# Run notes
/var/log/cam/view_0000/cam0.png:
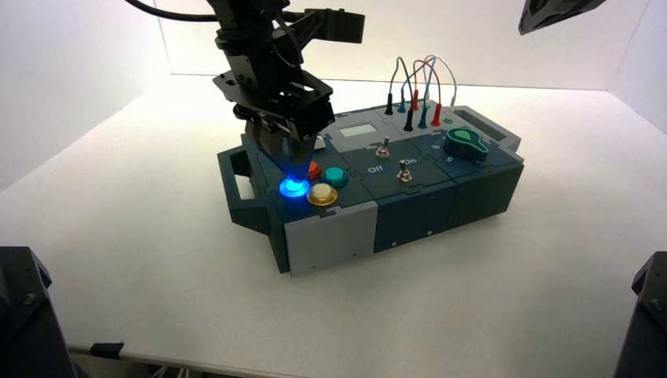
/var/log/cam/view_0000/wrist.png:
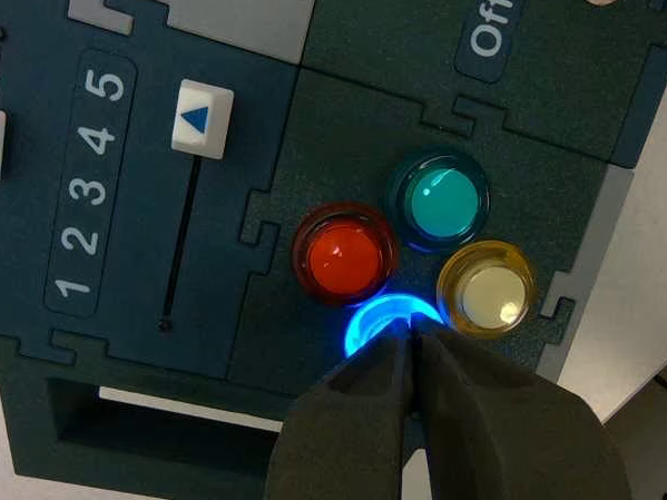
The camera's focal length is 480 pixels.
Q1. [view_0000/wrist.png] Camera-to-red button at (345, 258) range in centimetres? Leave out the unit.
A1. 14.3

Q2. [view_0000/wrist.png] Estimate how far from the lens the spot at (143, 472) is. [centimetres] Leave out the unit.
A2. 16.4

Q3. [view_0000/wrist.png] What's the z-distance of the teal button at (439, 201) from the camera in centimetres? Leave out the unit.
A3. 13.9

